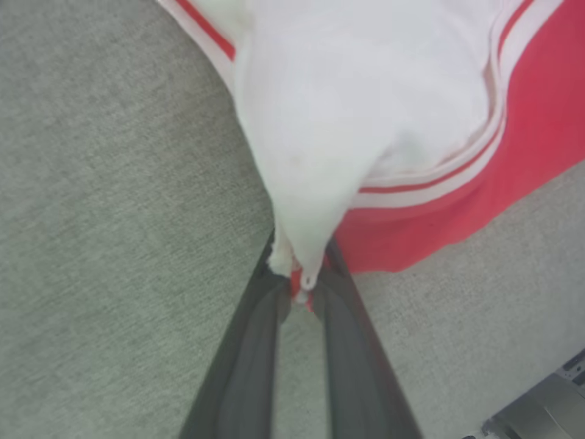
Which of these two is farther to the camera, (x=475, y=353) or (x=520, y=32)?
(x=475, y=353)

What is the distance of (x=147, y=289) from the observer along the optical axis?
11.4cm

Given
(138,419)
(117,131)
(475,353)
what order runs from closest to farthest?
(117,131), (138,419), (475,353)

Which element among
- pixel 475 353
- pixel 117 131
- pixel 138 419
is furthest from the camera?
pixel 475 353

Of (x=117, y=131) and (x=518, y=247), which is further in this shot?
(x=518, y=247)

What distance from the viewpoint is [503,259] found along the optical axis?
13.4 centimetres

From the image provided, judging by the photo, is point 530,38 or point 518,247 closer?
point 530,38

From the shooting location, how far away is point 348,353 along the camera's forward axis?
63mm

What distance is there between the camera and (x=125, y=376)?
0.389 ft

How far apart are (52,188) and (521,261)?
0.652 ft

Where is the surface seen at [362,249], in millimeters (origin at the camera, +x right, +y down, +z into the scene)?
(28, 12, 118)

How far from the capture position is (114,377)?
0.388 feet

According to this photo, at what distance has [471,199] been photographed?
11.8 centimetres

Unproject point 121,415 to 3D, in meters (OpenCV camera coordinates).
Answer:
(-0.068, 0.078, 0.122)

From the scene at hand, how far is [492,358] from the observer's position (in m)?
0.151

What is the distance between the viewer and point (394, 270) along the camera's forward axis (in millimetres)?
127

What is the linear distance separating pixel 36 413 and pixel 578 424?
440mm

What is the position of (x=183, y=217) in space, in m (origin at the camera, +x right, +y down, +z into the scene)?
(-0.039, -0.001, 0.110)

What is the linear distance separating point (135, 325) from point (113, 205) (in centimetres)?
4.6

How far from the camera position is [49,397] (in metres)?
0.117

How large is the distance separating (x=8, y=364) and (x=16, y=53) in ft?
0.363

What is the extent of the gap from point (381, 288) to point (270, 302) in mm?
71
